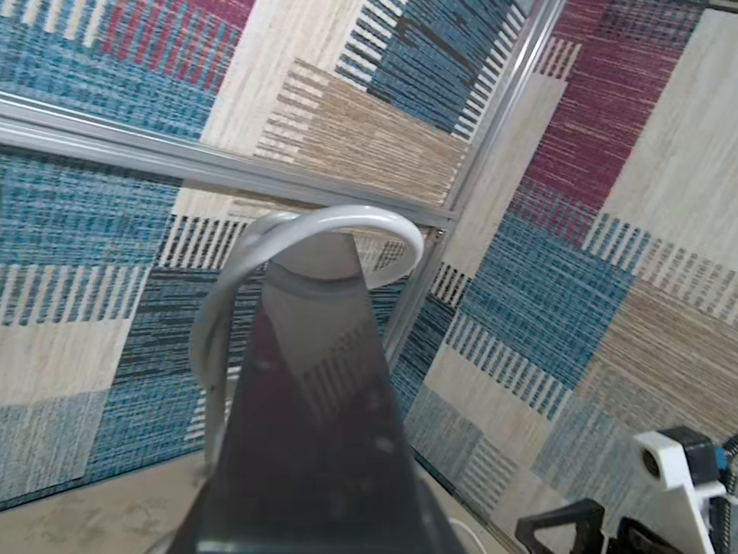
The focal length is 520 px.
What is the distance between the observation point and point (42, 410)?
49.6 cm

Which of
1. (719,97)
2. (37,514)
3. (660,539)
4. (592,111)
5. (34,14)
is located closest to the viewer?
(34,14)

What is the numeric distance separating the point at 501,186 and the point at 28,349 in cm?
73.2

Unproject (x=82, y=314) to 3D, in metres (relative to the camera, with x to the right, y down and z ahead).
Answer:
(-0.277, 0.033, 0.478)

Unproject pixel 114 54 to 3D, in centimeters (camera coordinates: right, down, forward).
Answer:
(-19.9, -16.2, 36.6)

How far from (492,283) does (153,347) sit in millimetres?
572

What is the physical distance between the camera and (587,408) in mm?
844

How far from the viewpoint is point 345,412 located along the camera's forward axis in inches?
3.57

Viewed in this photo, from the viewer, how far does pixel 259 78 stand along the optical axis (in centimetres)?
49.1

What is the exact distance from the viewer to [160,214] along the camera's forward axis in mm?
488

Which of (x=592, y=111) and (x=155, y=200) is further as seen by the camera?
(x=592, y=111)

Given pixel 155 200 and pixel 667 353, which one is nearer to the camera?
pixel 155 200

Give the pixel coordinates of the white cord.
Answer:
(351, 217)

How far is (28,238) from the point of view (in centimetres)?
39.8

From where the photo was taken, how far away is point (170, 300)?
55.8cm

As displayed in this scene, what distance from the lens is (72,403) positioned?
520 mm

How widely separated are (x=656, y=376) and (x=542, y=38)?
0.514 meters

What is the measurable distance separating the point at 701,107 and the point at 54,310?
0.840 meters
